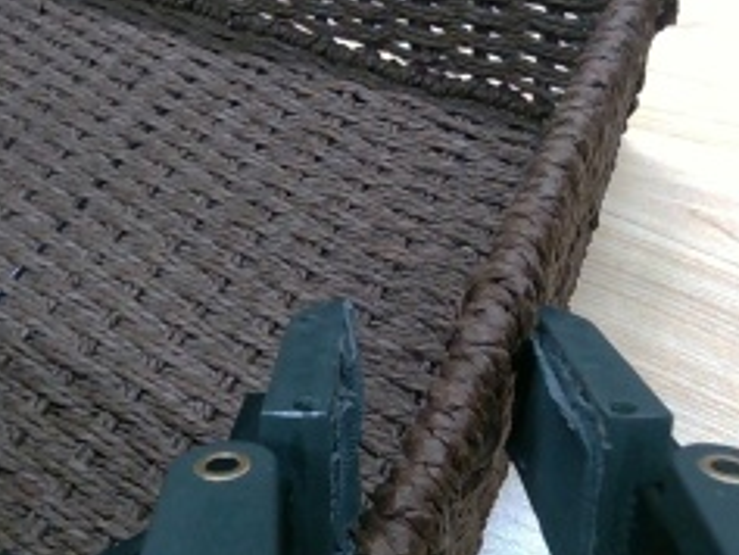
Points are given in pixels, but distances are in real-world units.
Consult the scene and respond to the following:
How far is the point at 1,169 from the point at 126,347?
0.106 meters

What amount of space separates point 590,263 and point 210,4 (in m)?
0.202

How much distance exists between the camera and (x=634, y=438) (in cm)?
7.3

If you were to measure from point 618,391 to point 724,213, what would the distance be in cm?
20.4

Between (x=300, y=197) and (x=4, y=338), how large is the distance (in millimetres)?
110

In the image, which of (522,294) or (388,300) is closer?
(522,294)

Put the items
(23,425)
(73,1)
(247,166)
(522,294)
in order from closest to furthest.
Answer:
(522,294)
(23,425)
(247,166)
(73,1)

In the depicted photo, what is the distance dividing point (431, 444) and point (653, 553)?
28mm

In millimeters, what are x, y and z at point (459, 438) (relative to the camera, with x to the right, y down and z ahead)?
(11, 20, 85)

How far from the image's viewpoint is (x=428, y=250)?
0.759 ft

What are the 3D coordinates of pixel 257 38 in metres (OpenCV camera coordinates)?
(-0.049, -0.105, 0.304)

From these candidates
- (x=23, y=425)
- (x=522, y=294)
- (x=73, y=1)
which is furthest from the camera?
(x=73, y=1)

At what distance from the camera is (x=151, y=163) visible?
26.5cm

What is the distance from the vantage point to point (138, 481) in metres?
0.188

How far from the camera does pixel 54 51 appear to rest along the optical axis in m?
0.308

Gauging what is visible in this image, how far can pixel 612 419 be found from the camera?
73 millimetres

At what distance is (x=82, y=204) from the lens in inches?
10.13

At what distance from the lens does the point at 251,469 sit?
67mm

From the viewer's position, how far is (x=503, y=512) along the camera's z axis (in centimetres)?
19.1

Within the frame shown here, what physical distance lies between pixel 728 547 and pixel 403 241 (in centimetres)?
18.2

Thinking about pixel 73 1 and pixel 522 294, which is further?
pixel 73 1

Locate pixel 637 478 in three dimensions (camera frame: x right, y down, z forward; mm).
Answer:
(30, 22, 73)
